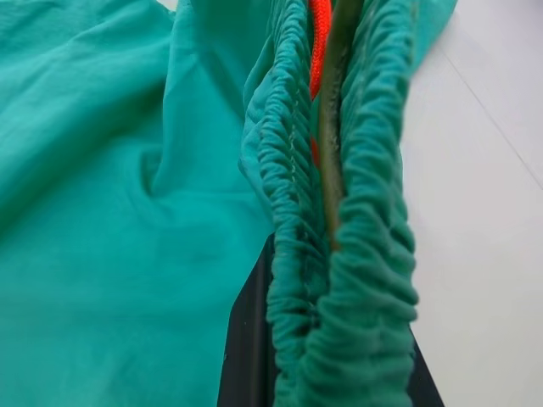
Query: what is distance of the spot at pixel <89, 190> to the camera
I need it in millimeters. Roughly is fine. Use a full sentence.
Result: In this image, the depth of the spot at pixel <89, 190> is roughly 140 millimeters.
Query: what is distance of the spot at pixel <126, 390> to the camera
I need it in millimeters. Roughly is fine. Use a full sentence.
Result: From the look of it, the spot at pixel <126, 390> is 118 millimeters from the camera.
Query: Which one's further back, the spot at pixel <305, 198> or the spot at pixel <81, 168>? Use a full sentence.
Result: Out of the spot at pixel <305, 198> and the spot at pixel <81, 168>, the one further from the camera is the spot at pixel <81, 168>.
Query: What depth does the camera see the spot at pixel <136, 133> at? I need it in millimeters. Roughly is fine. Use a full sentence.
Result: The range from the camera to the spot at pixel <136, 133> is 151 millimeters.
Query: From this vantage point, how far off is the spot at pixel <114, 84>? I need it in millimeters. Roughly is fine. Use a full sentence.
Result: From the viewpoint of this photo, the spot at pixel <114, 84> is 148 millimeters away.
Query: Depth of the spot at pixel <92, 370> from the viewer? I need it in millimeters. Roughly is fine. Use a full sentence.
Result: Relative to the camera, the spot at pixel <92, 370> sits at a depth of 121 millimeters.
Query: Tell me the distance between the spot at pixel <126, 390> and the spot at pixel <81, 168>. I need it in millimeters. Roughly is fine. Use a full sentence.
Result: From the spot at pixel <126, 390> to the spot at pixel <81, 168> it is 90 millimeters.
